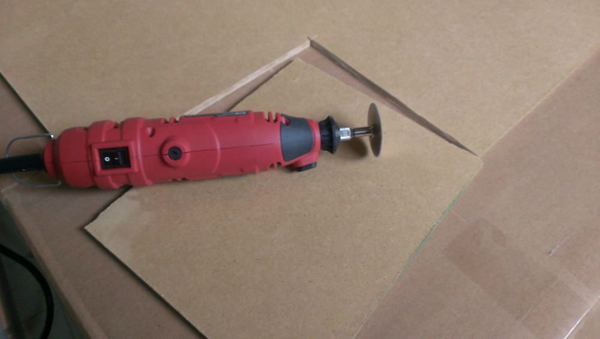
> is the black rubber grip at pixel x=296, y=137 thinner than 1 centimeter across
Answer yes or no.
No
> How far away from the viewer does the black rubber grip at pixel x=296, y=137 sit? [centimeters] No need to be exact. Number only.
27
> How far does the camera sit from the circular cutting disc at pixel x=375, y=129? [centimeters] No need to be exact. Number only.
29
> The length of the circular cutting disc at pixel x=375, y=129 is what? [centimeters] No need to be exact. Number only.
3
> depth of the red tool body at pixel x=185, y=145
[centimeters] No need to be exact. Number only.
26
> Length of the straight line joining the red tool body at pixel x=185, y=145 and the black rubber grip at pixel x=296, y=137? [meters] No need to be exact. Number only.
0.07
